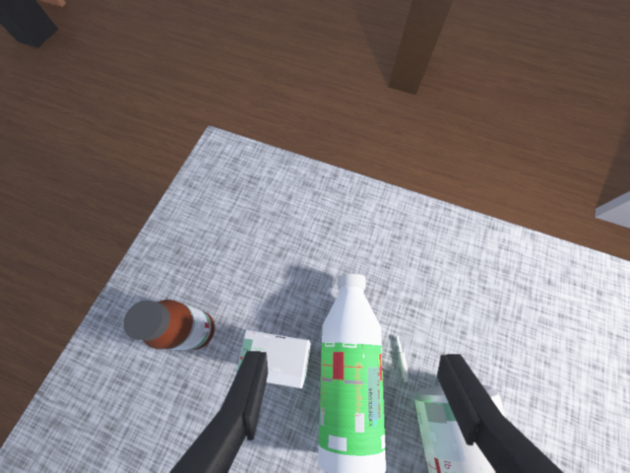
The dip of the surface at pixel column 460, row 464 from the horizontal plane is 35°.
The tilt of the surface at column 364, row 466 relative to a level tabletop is 15°.
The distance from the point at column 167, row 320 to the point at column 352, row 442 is 183 millimeters.
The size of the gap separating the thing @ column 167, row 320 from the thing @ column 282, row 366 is 60 millimeters.
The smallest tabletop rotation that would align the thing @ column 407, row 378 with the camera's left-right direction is 82°.
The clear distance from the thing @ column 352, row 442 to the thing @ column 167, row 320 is 120 millimeters.
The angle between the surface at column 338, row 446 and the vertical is 62°.
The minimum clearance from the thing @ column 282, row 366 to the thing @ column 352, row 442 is 12 millimeters.
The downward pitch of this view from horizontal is 69°.
